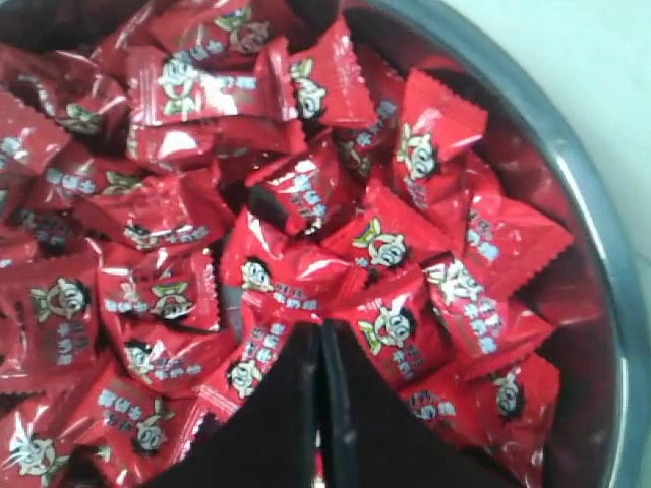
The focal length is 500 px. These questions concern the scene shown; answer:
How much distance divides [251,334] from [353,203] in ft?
0.173

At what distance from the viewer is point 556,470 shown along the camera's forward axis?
0.461 ft

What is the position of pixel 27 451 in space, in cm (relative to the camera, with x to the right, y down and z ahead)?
(-9.0, 6.9, 15.3)

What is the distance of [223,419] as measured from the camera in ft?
0.526

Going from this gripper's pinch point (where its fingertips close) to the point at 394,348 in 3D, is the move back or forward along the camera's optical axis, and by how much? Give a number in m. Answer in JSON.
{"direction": "forward", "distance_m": 0.029}

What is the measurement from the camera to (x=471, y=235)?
0.135m

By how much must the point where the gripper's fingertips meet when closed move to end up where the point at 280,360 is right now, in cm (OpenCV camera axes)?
(-0.8, -0.6, -2.5)

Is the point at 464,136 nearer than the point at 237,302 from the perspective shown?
Yes

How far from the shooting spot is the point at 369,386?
0.281ft

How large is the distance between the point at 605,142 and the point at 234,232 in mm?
114

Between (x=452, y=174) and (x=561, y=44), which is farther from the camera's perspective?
(x=561, y=44)

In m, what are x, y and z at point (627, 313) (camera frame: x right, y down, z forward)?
(0.070, 0.021, 0.117)

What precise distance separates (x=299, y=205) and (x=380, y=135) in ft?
0.100

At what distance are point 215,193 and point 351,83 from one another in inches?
2.02

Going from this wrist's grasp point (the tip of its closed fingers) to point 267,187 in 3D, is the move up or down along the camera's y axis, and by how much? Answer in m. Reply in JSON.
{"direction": "up", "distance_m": 0.042}

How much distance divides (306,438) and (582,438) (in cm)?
9.8

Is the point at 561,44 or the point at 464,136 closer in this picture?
the point at 464,136

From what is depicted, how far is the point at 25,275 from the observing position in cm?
15.2

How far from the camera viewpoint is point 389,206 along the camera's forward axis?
14.0cm

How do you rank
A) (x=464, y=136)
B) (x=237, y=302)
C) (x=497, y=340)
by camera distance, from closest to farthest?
(x=464, y=136) < (x=497, y=340) < (x=237, y=302)

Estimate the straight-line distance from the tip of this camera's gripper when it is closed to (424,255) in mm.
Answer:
44

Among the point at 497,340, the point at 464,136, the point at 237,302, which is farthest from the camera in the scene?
the point at 237,302

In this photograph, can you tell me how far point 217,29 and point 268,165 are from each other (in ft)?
0.122

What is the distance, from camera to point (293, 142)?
134 millimetres

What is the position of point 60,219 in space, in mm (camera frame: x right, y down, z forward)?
(-83, -1, 160)

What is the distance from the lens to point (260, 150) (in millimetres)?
137

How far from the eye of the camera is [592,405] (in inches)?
5.14
